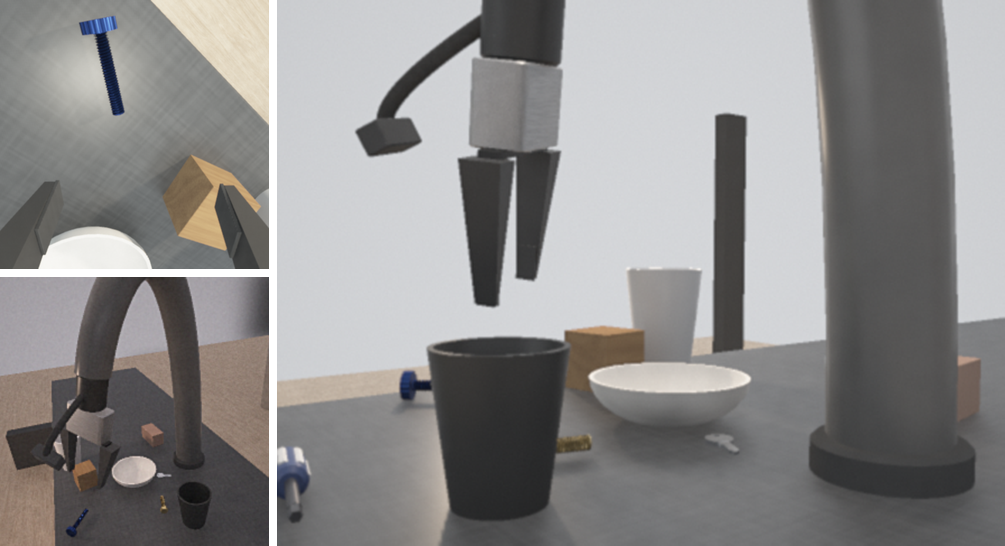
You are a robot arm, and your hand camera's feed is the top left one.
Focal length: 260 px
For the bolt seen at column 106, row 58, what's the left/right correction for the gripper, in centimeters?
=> Left: 2.4 cm.
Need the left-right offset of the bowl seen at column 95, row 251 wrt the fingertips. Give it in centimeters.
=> Left: 4.8 cm.
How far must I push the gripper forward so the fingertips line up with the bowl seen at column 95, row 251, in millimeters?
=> ~62 mm.
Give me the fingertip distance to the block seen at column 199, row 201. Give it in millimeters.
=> ~82 mm.
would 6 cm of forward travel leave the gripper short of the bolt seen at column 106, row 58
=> Yes.
